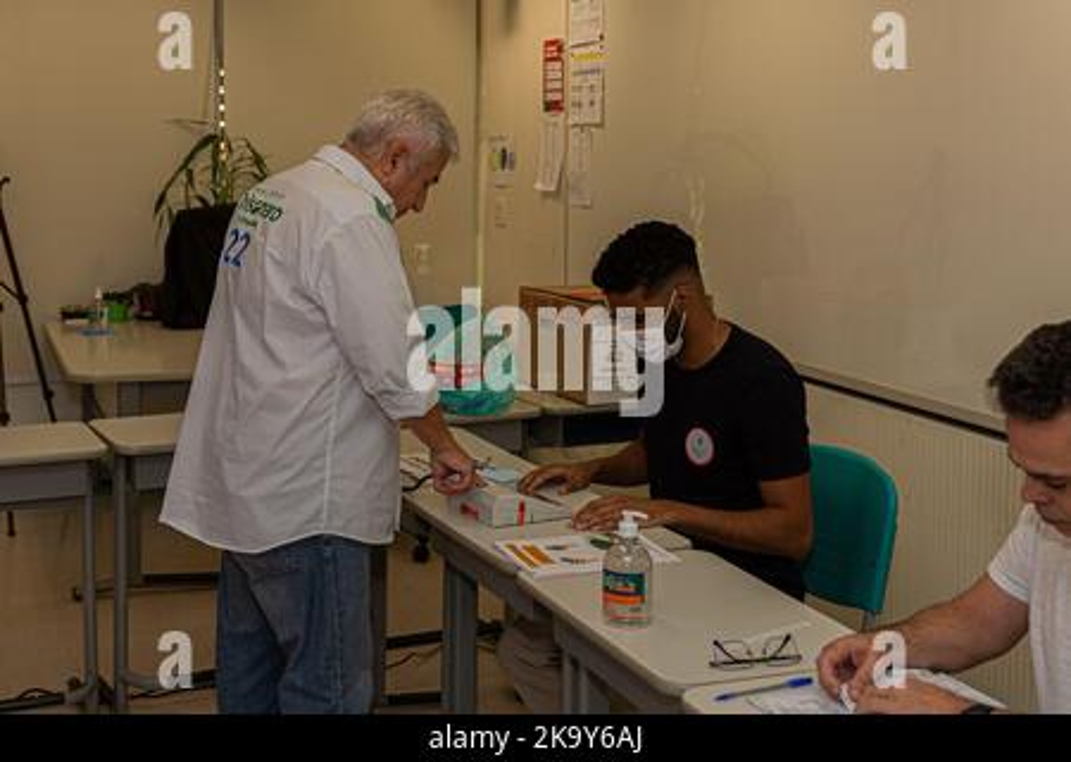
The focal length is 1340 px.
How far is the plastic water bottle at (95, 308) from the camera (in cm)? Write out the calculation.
Edge pixels: (96, 286), (96, 335)
Real size ≈ 18.6 cm
Size in pixels = 335 - 286 = 49 px
Depth = focal length * real size / size in pixels = 1340 * 18.6 / 49 = 508.7 cm
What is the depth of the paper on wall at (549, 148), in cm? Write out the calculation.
Edge pixels: (555, 114), (546, 193)
Real size ≈ 29.8 cm
Size in pixels = sqrt((555 - 546)^2 + (193 - 114)^2) = 80 px
Depth = focal length * real size / size in pixels = 1340 * 29.8 / 80 = 499.1 cm
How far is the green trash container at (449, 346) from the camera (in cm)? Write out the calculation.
Edge pixels: (468, 305), (468, 416)
Real size ≈ 30.0 cm
Size in pixels = 416 - 305 = 111 px
Depth = focal length * real size / size in pixels = 1340 * 30.0 / 111 = 362.2 cm
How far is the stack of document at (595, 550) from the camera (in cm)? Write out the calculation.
Edge pixels: (506, 560), (663, 547)
Real size ≈ 27.1 cm
Size in pixels = sqrt((663 - 506)^2 + (560 - 547)^2) = 158 px
Depth = focal length * real size / size in pixels = 1340 * 27.1 / 158 = 229.8 cm
